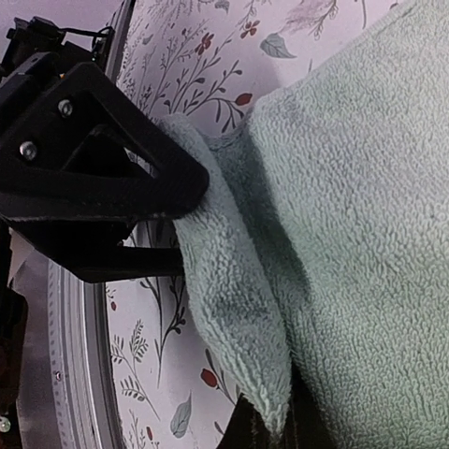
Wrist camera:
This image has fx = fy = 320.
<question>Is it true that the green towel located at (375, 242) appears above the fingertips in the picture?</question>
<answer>yes</answer>
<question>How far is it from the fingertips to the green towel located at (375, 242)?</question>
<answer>55 millimetres</answer>
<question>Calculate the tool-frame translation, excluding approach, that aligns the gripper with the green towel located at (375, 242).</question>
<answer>28 millimetres right and 45 millimetres up</answer>
